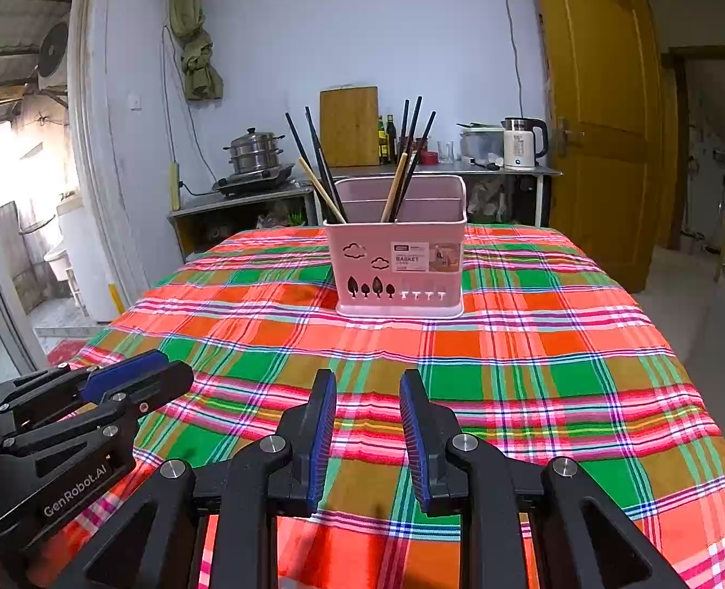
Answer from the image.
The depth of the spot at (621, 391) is 0.7 ft.
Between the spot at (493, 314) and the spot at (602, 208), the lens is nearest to the spot at (493, 314).
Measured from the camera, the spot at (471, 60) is 4.6 ft away.
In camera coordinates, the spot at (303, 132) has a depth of 5.5 ft.
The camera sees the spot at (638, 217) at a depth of 4.6 ft.
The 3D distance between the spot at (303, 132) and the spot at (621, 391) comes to 6.1 ft.
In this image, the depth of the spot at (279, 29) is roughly 4.6 ft.
